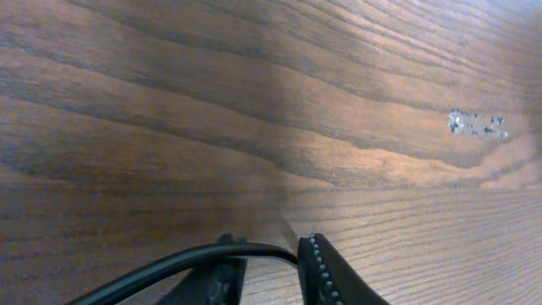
L/R offset from the gripper to the small pale scuff (meters):
right 0.135
approach-axis distance from the jaw tips to the small pale scuff (meters):
0.108
the small pale scuff vert. offset from the tool axis, wrist cam (meters):
up 0.008
